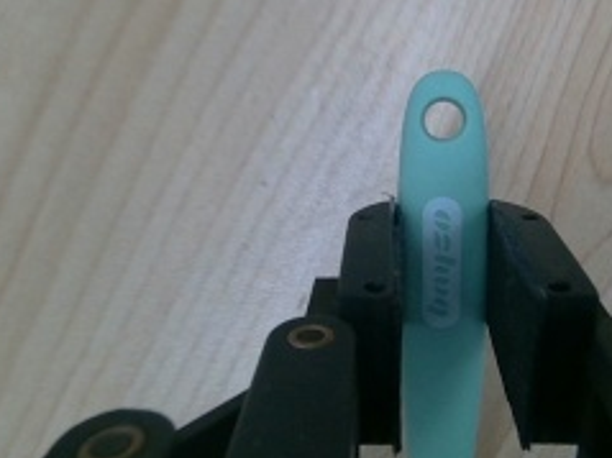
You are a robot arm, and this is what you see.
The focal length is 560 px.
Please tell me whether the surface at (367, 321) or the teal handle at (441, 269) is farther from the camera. teal handle at (441, 269)
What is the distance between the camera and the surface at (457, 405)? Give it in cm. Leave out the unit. 10.1
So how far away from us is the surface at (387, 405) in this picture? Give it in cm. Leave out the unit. 7.7
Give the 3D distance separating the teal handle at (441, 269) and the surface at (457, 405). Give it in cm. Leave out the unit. 2.6
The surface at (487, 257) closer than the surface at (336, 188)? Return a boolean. True
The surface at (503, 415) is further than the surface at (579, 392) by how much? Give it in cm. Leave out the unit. 4.1
